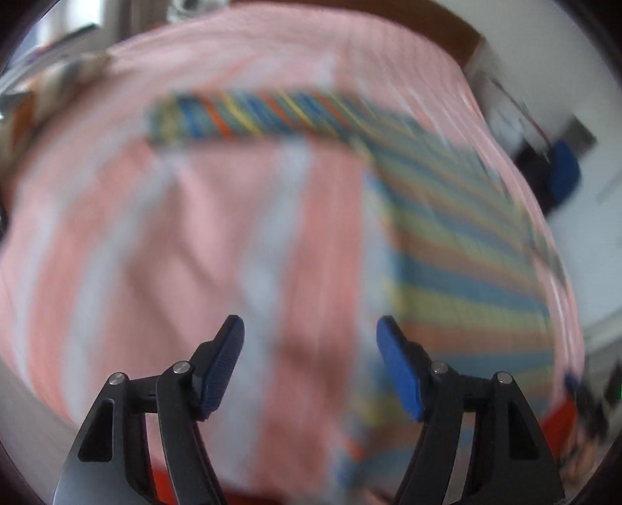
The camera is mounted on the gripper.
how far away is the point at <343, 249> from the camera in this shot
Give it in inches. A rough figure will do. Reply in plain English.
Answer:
Its depth is about 7 inches.
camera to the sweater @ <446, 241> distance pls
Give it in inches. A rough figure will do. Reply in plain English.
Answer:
8 inches from the camera.
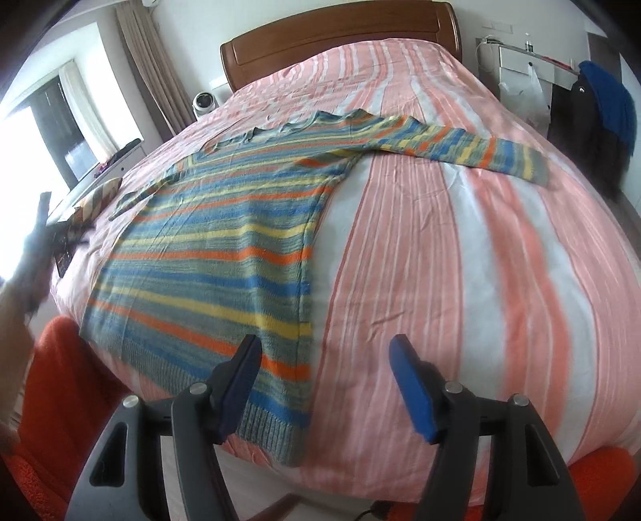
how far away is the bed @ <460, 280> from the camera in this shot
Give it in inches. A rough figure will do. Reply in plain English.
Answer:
Its depth is about 6 inches.
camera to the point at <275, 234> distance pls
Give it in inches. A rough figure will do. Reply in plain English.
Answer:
8 inches from the camera.
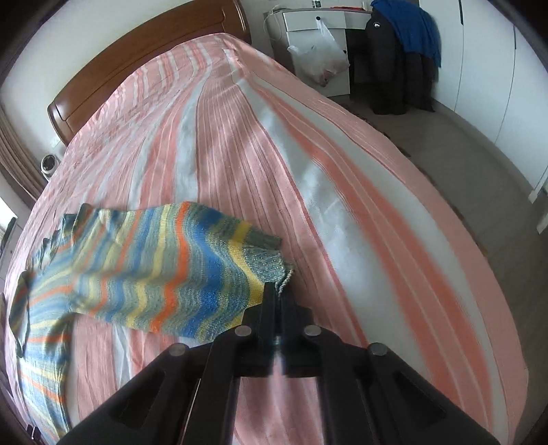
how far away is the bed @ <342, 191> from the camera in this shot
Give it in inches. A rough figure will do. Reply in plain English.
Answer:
Its depth is about 6 inches.
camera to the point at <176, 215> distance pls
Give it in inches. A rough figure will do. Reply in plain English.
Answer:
6 inches from the camera.
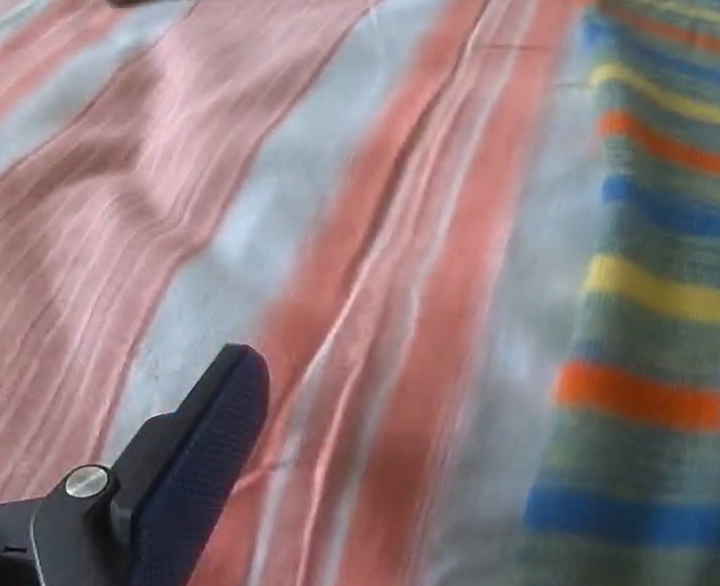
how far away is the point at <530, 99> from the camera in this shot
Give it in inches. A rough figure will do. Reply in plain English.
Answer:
Its depth is about 8 inches.
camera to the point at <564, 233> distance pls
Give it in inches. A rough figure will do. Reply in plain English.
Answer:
6 inches from the camera.
